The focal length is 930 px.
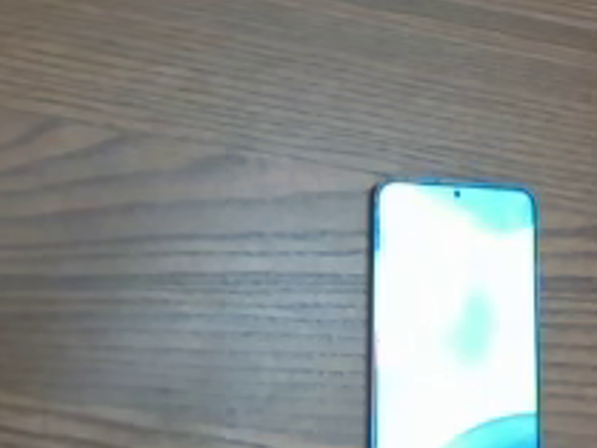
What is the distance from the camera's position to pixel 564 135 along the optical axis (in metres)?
0.447

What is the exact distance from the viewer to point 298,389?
0.403m

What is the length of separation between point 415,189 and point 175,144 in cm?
10.8

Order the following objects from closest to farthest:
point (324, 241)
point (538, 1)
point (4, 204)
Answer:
1. point (4, 204)
2. point (324, 241)
3. point (538, 1)

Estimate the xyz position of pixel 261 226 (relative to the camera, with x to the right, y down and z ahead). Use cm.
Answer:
(-1.7, 0.1, 41.1)

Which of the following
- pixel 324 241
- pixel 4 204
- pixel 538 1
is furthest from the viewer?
pixel 538 1

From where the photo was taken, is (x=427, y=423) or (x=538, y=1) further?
(x=538, y=1)

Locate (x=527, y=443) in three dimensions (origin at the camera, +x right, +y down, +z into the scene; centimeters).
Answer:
(9.8, 9.5, 41.0)

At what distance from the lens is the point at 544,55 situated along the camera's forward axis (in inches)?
17.80

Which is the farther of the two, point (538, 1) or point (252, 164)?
point (538, 1)

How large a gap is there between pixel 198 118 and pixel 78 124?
0.053m

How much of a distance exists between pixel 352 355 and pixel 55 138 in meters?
0.161

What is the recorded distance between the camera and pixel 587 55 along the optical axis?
17.98 inches

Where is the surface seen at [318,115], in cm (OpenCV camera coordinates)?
(0.8, -4.9, 42.5)

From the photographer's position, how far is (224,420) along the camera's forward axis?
0.394 meters

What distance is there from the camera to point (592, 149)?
1.473 feet

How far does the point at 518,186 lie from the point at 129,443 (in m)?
0.207

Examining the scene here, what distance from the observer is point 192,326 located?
398 mm

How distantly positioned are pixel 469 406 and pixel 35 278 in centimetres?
19.4

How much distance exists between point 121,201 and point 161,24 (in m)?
0.084

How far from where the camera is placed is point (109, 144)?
1.324 feet

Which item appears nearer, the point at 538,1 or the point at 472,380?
the point at 472,380

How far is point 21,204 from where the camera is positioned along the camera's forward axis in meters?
0.391
